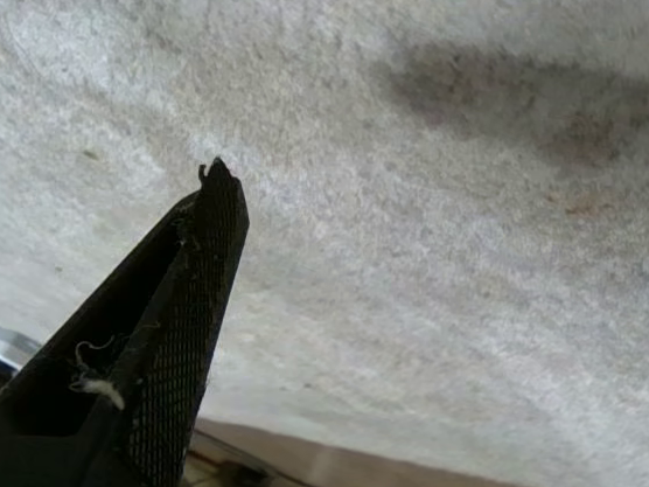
| camera-to-point (71, 97) distance (mm) | 249 |
| viewer distance to point (207, 51) (mm) | 183 |
| point (343, 58) or point (110, 129) in front | point (343, 58) |
| point (154, 48) camera distance (mm) | 196 |
| distance from point (71, 97) to point (21, 155) (mm) | 85 |
